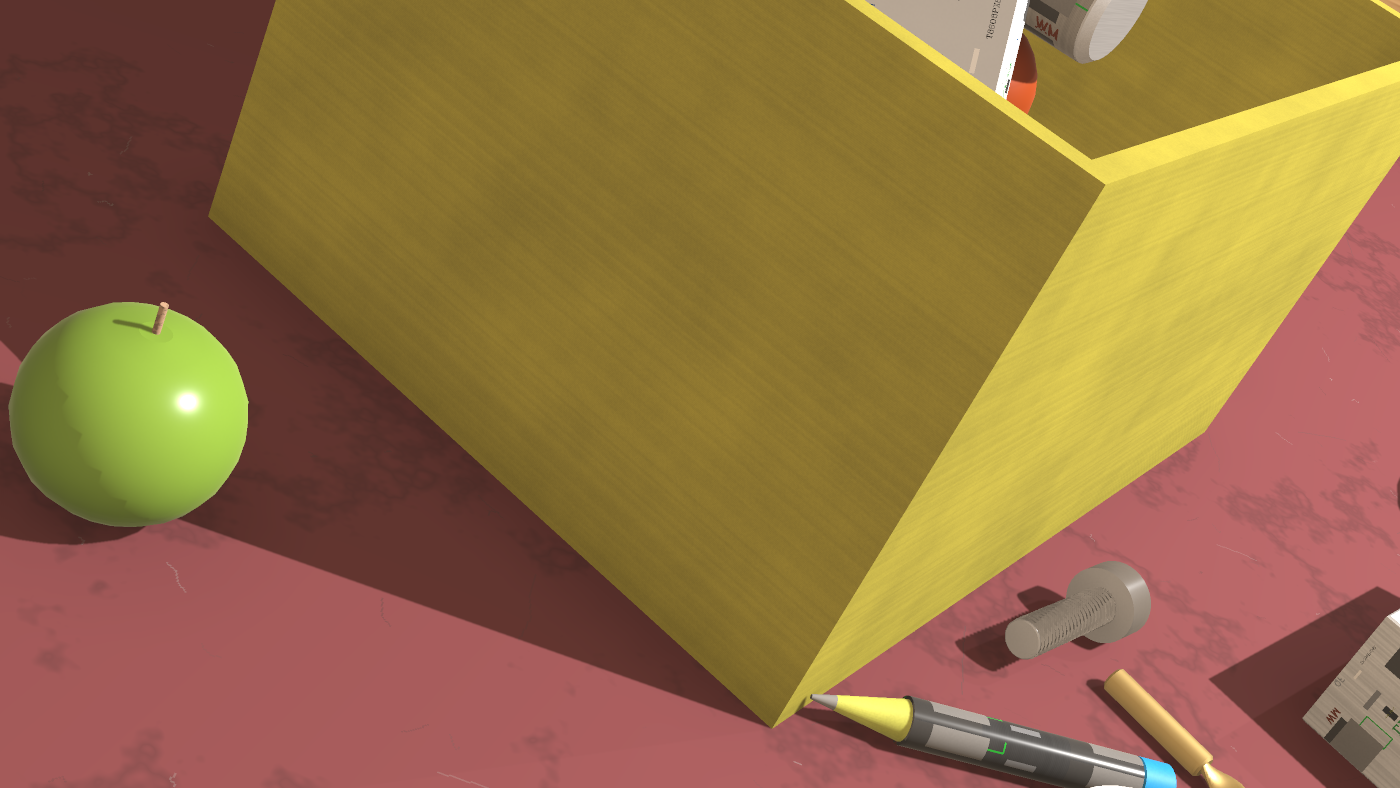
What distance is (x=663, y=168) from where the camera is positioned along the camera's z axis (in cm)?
58.5

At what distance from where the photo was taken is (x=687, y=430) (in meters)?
0.604

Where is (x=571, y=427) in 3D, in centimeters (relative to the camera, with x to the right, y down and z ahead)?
(-4.4, 1.2, 63.3)

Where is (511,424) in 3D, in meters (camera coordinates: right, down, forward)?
(-0.066, 0.011, 0.649)

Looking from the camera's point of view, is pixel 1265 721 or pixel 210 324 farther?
pixel 1265 721

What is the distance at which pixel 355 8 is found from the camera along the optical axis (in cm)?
64.6

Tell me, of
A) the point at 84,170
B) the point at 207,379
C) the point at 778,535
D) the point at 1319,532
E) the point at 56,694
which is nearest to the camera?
the point at 56,694

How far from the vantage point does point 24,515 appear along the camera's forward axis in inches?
21.72

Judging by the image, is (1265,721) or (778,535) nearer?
(778,535)

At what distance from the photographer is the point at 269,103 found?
2.240ft

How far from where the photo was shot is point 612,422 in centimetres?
62.2

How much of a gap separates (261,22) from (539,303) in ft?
1.030

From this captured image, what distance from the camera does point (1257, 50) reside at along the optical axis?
0.857m

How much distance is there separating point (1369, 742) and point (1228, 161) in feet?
0.893

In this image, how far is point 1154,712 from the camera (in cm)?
69.4

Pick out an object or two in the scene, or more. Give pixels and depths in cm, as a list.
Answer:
- marker (999,743): 63.2 cm

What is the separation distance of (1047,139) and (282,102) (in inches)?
11.96

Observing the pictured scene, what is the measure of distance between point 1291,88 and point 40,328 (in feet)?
1.837
